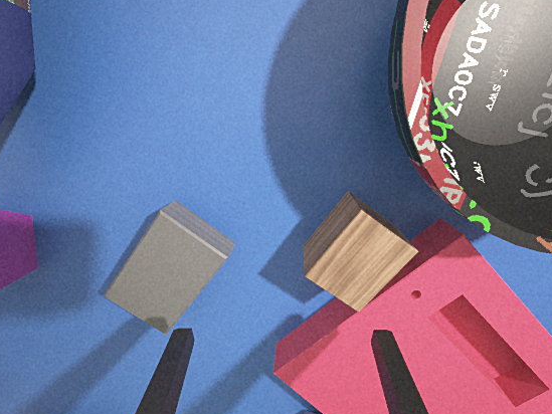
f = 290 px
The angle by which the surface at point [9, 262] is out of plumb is 0°.
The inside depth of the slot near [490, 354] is 2 cm.
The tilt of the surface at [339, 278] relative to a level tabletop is 0°.
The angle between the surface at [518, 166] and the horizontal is 47°.
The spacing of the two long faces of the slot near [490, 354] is 2 cm.
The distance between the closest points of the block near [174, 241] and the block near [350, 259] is 4 cm.
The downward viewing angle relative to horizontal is 73°.
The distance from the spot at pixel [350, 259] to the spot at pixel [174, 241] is 8 cm.
